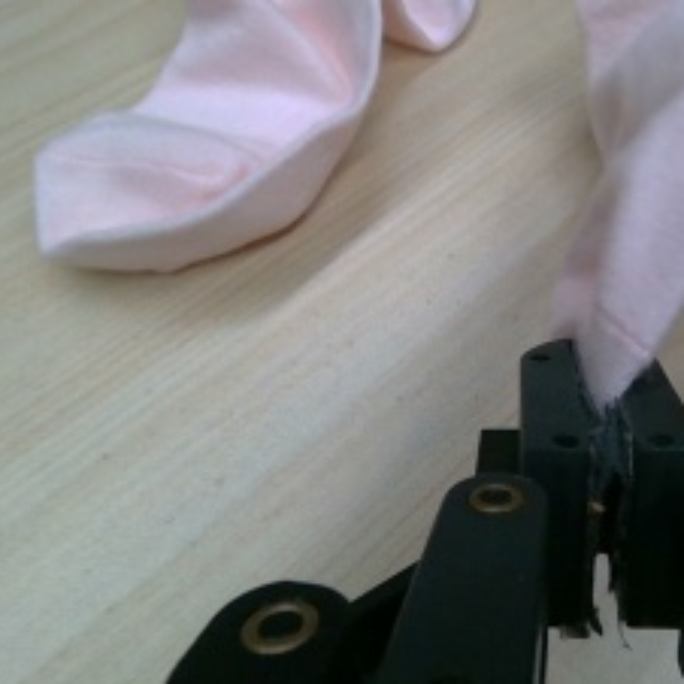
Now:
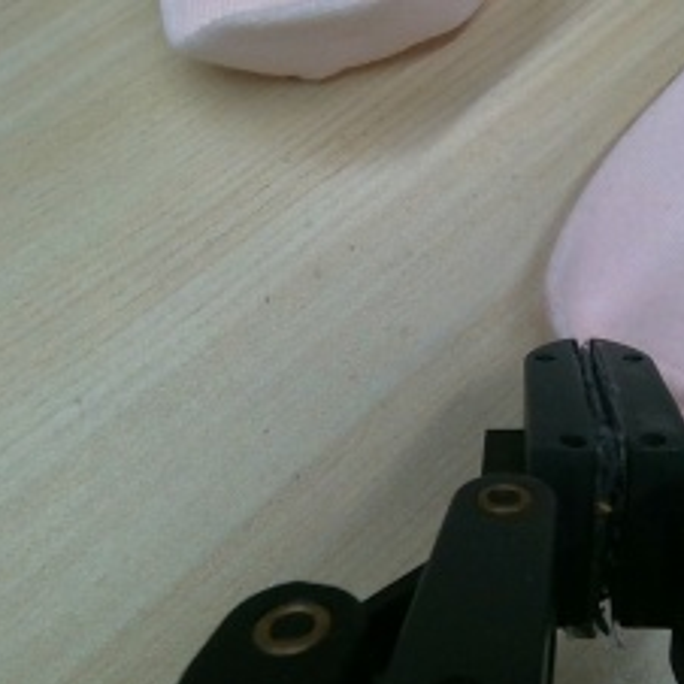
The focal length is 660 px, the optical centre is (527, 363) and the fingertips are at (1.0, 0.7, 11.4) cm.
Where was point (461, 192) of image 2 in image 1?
[282, 359]
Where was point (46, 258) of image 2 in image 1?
out of view
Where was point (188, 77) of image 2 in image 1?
[59, 275]
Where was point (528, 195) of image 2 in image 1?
[337, 361]
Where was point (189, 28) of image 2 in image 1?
[56, 240]
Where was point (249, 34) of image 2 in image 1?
[102, 246]
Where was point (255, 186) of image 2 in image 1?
[108, 360]
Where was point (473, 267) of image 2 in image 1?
[286, 422]
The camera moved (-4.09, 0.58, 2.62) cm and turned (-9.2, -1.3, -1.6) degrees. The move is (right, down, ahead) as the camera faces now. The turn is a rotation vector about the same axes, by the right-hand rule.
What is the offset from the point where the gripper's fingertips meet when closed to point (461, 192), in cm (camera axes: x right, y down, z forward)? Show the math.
Same point in image 1: (282, 359)
Lens distortion: small
Without the rotation = (282, 359) rotated by (9.2, 1.3, 1.6) degrees = (297, 246)
Parallax in x = 297 - 461 = -164 px
Pixels from centre = 297 - 527 = -230 px
Depth = (focal length × move right - pixels from centre × move ahead) / parallax = (660 × (-4.09) - (-230) × 2.62) / (-164) = (-2699.4 - (-602.6)) / (-164) = -2096.8 / (-164) = 12.8 cm
Right of the camera = (x - centre x) × depth / focal length = (461 - 527) × 12.8 / 660 = -1.3 cm
Down from the camera = (y - centre y) × depth / focal length = (192 - 363) × 12.8 / 660 = -3.3 cm
Offset = (right, down, depth) - fingertips = (-1.3, -3.3, 12.8) - (1.0, 0.7, 11.4) = (-2.3, -4.0, 1.4) cm
Is that point where the fingertips would close? no
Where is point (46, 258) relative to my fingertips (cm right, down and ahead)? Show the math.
Same point in image 1: out of view, so can't triangulate
Estimated depth ≈ 11.4 cm
Right of the camera = (x - centre x) × depth / focal length = (46 - 527) × 11.4 / 660 = -8.3 cm
Down from the camera = (y - centre y) × depth / focal length = (258 - 363) × 11.4 / 660 = -1.8 cm
Offset = (right, down, depth) - fingertips = (-8.3, -1.8, 11.4) - (1.0, 0.7, 11.4) = (-9.3, -2.5, 0.0) cm
Is that point where the fingertips would close? no
